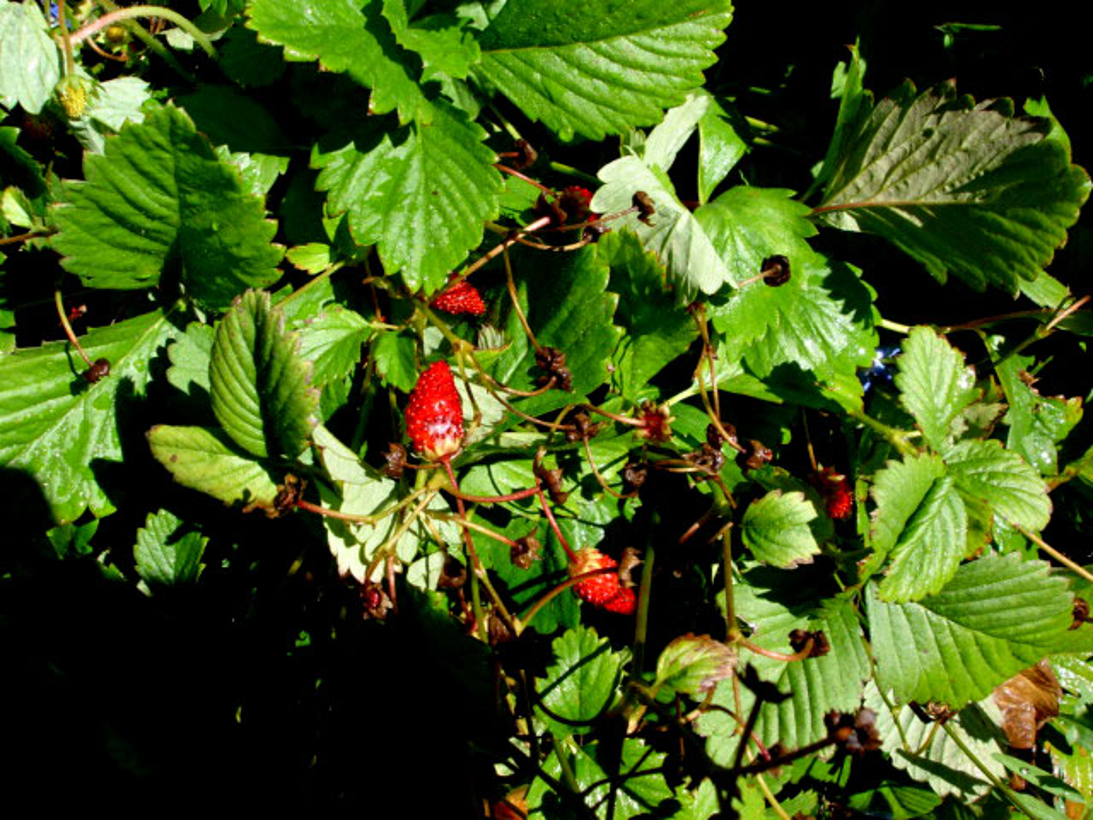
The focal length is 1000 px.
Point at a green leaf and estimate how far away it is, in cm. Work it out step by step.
Location: (955, 187)
Endpoints: (839, 152), (1075, 217)
Span in the image = √((1075 − 839)² + (217 − 152)²) = 245 px
Real span ≈ 4.4 cm
Distance from the camera = focal length × real span ÷ span in the image = 1000 × 4.4 ÷ 245 = 18.0 cm
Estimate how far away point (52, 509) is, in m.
0.17
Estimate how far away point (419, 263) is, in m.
0.16
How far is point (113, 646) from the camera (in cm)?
18.3
